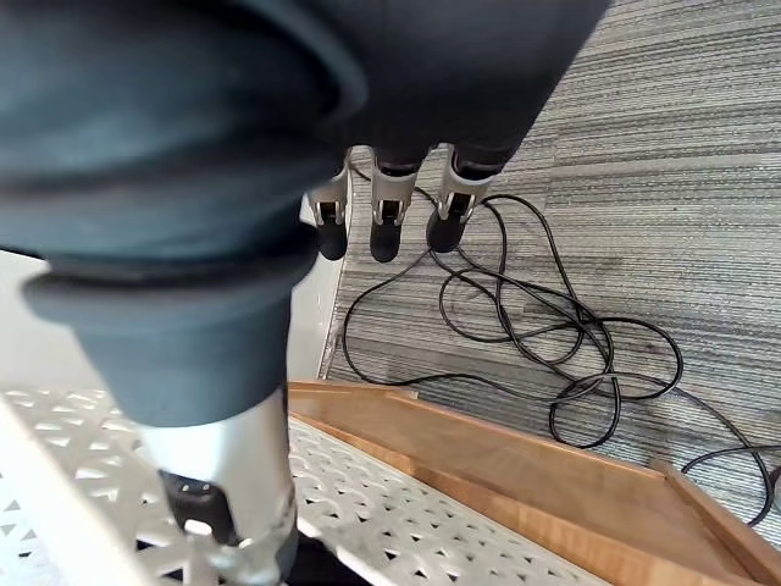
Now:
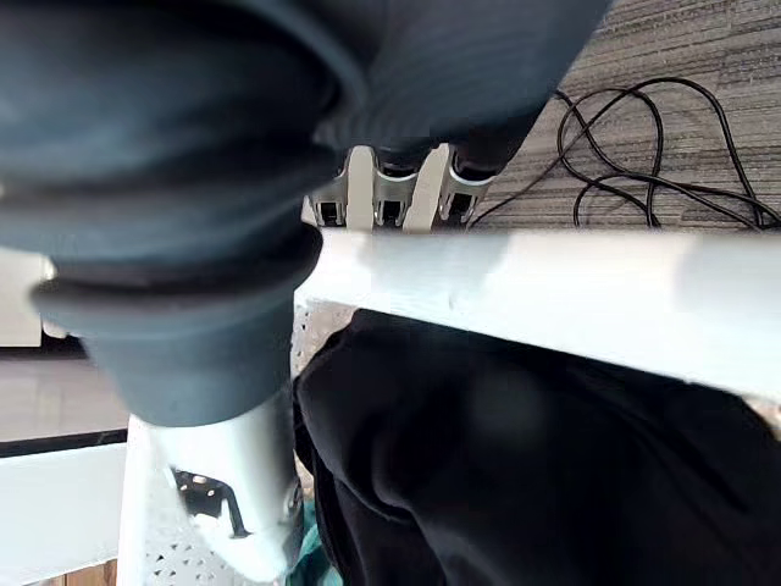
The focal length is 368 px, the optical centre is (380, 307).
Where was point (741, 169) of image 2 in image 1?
[564, 273]
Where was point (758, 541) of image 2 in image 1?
out of view
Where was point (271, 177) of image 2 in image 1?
on the gripper
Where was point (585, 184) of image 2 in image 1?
[448, 274]
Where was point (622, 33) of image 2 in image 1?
hidden
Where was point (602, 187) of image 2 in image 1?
[462, 278]
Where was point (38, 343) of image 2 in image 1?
out of view
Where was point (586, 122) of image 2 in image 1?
hidden
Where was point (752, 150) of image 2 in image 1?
[572, 259]
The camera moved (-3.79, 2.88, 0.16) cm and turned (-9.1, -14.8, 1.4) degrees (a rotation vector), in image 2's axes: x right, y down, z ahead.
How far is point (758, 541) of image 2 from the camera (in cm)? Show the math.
Same point in image 1: out of view, so can't triangulate
Depth ≈ 11.6 cm
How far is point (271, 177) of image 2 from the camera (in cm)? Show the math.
Same point in image 1: it moves with the camera, so can't triangulate
Depth ≈ 4.8 cm
